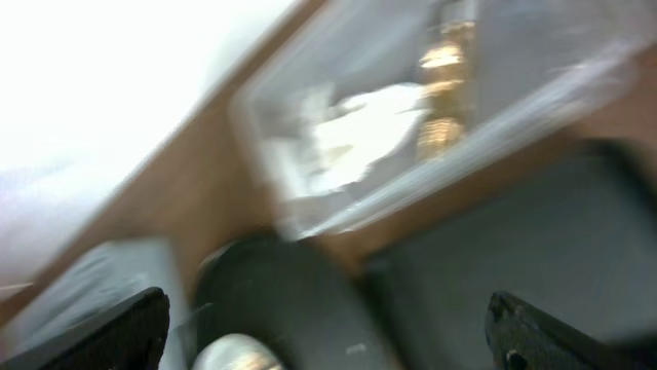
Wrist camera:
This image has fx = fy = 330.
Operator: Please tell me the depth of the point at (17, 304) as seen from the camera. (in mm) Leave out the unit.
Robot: 953
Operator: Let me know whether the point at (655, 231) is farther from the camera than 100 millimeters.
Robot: Yep.
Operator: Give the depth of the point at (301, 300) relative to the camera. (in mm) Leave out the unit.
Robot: 457
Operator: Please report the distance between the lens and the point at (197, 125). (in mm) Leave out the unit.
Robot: 605
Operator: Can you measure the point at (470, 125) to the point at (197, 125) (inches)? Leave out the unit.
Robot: 18.3
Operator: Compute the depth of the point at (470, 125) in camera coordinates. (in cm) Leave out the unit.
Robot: 35.3
